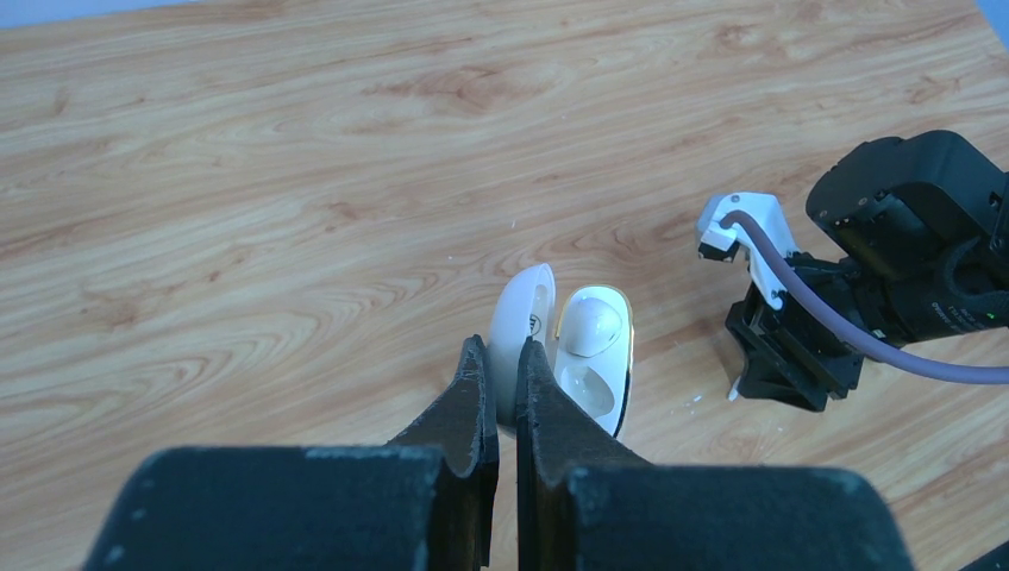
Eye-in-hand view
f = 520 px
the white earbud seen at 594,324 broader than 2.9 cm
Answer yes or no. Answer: No
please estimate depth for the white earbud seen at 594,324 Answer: It's about 15.3 cm away.
